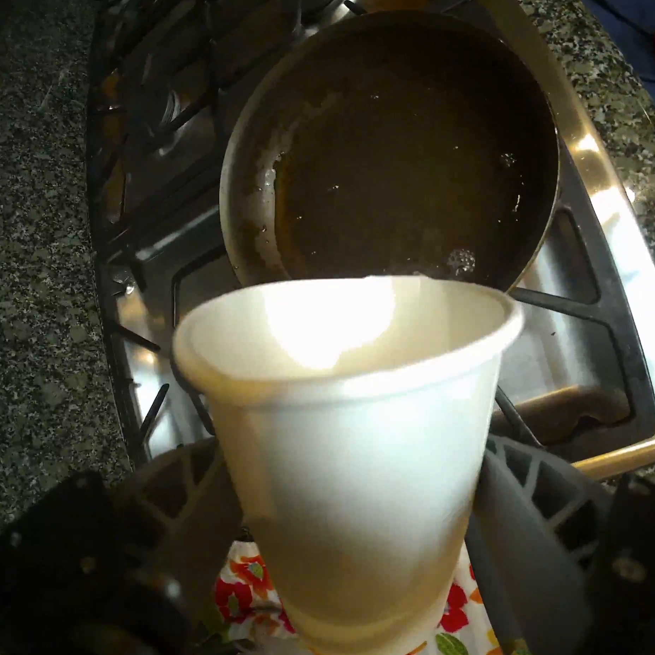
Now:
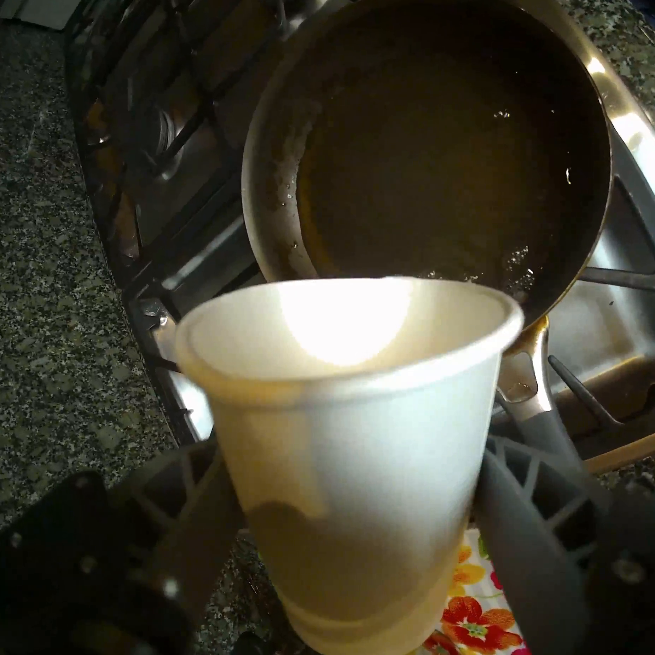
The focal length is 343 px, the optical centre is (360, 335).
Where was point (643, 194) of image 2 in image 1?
[592, 227]
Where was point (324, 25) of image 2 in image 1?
[326, 33]
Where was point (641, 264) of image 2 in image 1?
[581, 294]
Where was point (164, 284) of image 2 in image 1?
[138, 255]
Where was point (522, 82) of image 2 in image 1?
[492, 111]
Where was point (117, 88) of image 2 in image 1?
[137, 63]
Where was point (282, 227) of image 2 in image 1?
[254, 211]
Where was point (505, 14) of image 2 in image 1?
[486, 45]
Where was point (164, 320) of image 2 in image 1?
[131, 289]
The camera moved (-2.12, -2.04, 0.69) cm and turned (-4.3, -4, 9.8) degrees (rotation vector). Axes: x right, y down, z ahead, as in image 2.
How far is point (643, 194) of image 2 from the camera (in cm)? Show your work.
Same point in image 1: (592, 227)
Lens distortion: too large to triangulate
Estimated depth ≈ 15.7 cm
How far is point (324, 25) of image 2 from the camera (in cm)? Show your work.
Same point in image 1: (326, 33)
Lens distortion: too large to triangulate
Estimated depth ≈ 17.4 cm
